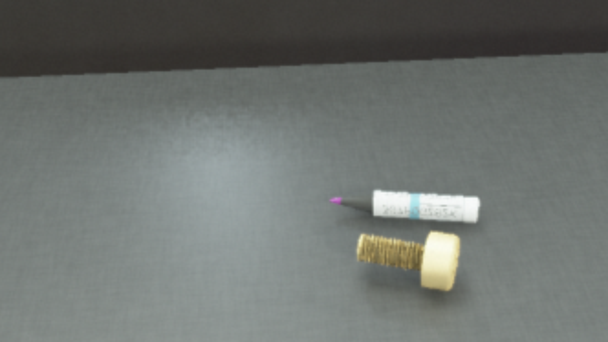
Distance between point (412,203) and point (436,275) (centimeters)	7
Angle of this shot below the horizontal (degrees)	34
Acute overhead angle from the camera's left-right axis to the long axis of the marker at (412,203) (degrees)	9
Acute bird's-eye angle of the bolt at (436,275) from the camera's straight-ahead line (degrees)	71
